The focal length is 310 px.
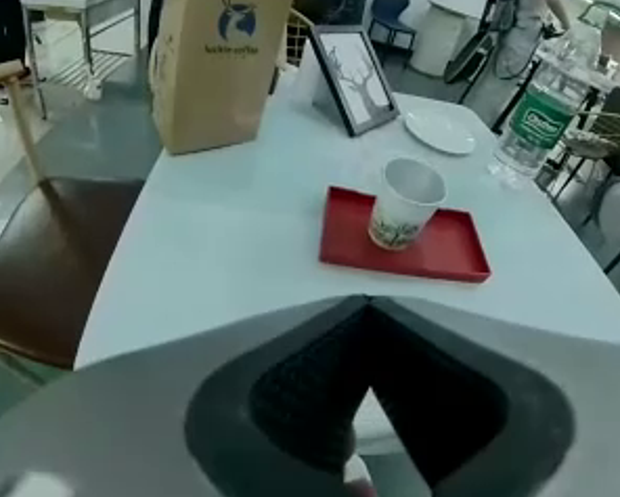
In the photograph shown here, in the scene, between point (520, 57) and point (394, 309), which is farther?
point (520, 57)

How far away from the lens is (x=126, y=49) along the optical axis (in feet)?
6.427

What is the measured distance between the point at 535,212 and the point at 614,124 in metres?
1.413

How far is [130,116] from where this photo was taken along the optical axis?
5.052 feet

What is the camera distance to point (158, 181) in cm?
35.3

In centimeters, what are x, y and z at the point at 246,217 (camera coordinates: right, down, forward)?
(-7.0, -3.3, 35.2)

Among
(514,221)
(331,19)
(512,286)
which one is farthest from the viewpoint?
(331,19)

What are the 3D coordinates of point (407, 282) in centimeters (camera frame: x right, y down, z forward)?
(10.0, 3.8, 33.2)

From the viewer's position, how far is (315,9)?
1.842m

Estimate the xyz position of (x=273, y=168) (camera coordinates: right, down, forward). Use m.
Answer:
(-0.049, -0.101, 0.407)

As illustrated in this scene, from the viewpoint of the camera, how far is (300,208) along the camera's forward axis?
0.374 m

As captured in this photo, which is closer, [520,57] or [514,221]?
[514,221]

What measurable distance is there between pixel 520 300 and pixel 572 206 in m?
2.027

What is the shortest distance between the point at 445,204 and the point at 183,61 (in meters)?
0.379

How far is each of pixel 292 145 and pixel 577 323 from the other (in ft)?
1.464

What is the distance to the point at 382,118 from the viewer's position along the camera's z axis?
521 millimetres

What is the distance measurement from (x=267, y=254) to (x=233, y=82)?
200 millimetres

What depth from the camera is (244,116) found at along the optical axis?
38.6 cm

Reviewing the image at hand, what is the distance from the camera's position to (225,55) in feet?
0.980

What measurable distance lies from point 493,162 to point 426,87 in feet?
8.064

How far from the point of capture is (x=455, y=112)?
62.2 centimetres

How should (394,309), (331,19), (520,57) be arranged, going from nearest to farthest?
1. (394,309)
2. (520,57)
3. (331,19)
